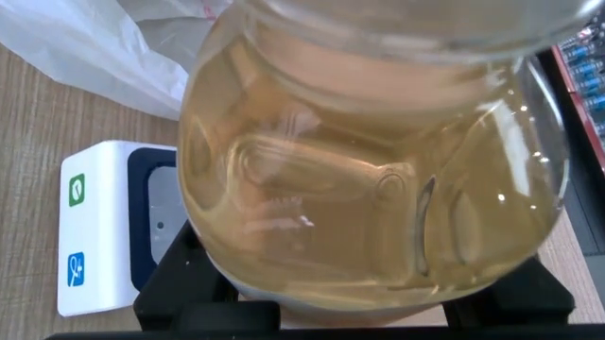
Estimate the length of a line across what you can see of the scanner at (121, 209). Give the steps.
True span ~ 9.0 cm
Edges: (119, 308), (124, 140)
Span in the image = sqrt((124 - 119)**2 + (308 - 140)**2) = 168 px
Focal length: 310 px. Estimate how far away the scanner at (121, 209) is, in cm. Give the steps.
Distance from the camera = focal length * true span / span in the image = 310 * 9.0 / 168 = 16.6 cm
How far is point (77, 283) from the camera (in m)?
0.165
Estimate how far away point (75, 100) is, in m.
0.215
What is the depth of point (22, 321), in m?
0.166
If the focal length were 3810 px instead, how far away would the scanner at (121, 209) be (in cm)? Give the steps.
Distance from the camera = focal length * true span / span in the image = 3810 * 9.0 / 168 = 204.1 cm
